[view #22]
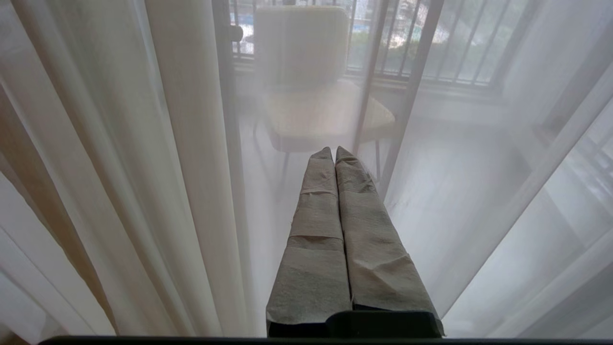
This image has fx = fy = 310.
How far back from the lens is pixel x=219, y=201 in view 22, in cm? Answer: 48.8 centimeters.
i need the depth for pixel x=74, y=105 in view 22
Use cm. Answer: 35.8 centimeters.
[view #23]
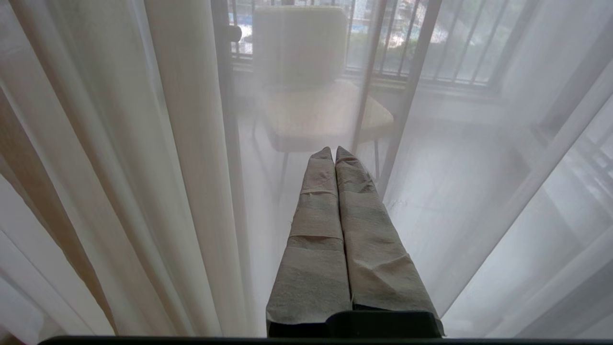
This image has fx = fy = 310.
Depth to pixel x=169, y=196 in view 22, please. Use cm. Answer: 49.8 centimeters.
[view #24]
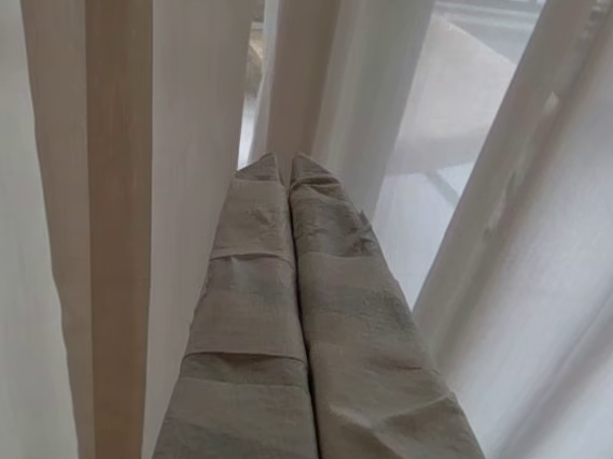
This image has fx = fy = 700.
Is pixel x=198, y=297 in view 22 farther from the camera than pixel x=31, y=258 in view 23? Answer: Yes.
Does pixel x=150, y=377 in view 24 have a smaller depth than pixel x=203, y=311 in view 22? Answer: Yes.
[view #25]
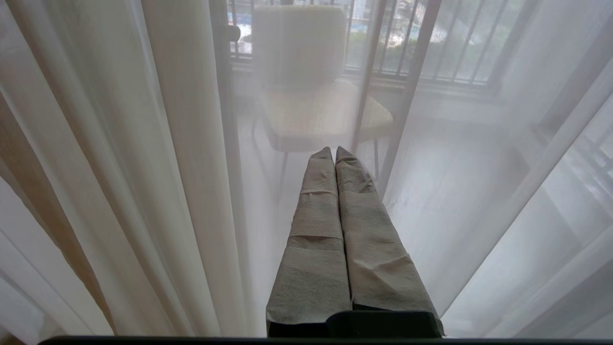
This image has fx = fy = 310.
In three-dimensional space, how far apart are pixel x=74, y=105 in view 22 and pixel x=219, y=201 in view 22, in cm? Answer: 22.2 centimeters.
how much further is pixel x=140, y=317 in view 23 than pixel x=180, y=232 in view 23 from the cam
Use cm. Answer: 9.9 centimeters.
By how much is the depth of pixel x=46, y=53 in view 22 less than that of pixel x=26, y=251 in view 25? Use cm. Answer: 16.6 centimeters.
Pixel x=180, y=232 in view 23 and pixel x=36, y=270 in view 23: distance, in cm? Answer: 24.7 centimeters.
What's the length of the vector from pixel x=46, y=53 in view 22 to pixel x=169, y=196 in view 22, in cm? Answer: 24.3 centimeters.
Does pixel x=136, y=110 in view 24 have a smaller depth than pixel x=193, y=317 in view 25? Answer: Yes.
